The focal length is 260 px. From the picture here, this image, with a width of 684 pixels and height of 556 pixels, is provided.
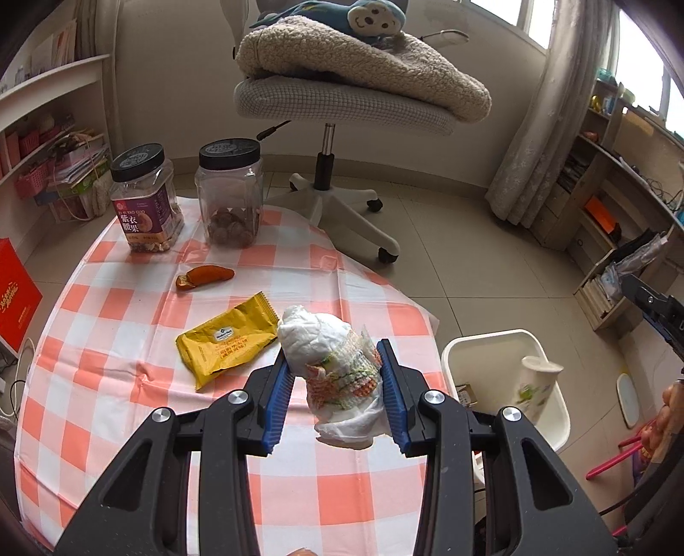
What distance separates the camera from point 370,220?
0.99 m

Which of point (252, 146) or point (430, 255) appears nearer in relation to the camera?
point (252, 146)

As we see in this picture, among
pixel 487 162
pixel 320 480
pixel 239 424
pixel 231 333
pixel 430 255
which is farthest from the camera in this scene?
pixel 487 162

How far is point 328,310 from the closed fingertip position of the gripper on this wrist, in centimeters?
22.4

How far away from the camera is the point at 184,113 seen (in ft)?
2.86

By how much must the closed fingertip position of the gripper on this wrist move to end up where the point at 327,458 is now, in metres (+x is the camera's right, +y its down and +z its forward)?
(-0.009, 0.143, 0.095)

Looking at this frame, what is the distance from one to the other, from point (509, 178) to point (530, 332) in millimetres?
779

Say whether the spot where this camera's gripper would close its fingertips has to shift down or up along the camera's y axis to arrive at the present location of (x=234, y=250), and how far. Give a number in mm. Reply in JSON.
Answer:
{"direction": "up", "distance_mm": 88}

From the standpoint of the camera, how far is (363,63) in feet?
1.10

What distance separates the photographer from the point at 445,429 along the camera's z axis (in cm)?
6.1

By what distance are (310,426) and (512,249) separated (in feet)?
4.11

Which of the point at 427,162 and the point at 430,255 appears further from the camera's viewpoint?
the point at 427,162

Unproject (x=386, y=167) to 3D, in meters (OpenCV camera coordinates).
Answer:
(0.251, -0.585, 1.224)

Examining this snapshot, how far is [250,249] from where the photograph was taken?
41.0 cm

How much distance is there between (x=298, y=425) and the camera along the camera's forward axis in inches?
9.70

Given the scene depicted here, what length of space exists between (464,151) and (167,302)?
1446 millimetres

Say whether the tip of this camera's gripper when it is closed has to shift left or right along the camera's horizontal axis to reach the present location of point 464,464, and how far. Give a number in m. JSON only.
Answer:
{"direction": "right", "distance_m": 0.031}

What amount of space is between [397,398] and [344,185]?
47.22 inches

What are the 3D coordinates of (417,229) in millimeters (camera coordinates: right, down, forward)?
(328, -219, 1013)

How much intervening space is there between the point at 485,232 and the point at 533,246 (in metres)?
0.37

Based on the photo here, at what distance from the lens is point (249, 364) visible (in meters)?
0.28

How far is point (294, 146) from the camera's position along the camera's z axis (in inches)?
44.17

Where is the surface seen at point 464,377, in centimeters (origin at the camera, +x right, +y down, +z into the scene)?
(25.0, 18.4, 44.8)

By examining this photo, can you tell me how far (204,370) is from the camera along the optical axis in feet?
0.83

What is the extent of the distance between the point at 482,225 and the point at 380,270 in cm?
73.6

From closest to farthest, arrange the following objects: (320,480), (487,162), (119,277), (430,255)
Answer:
(320,480) < (119,277) < (430,255) < (487,162)

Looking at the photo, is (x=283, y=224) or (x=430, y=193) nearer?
(x=283, y=224)
